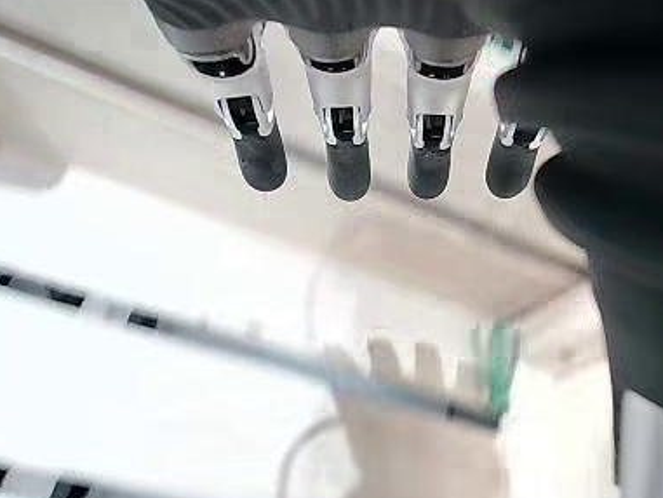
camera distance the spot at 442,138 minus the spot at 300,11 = 7 centimeters.
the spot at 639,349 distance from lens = 6 centimeters.
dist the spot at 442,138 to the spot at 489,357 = 21 centimeters.
